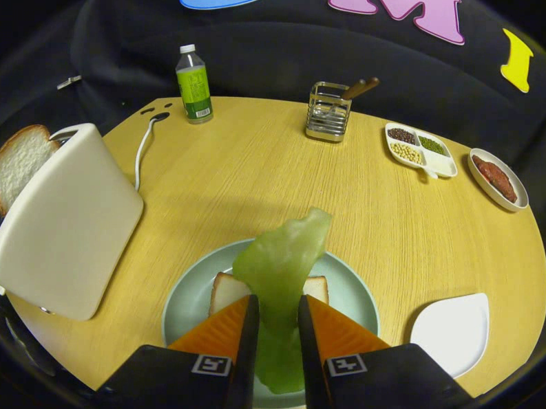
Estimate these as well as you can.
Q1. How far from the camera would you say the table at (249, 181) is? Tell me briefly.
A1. It's 34.0 cm away.

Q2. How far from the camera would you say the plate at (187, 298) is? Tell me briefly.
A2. It's 19.2 cm away.

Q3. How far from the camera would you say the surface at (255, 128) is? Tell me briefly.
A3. It's 45.0 cm away.

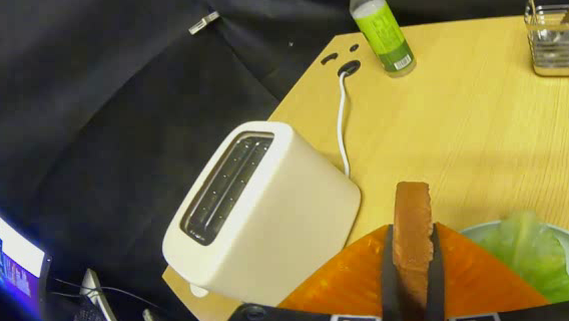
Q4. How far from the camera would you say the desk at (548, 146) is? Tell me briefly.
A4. It's 28.7 cm away.

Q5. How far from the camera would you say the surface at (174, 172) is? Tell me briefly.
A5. It's 97.1 cm away.

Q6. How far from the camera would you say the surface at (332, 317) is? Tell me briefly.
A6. It's 7.9 cm away.

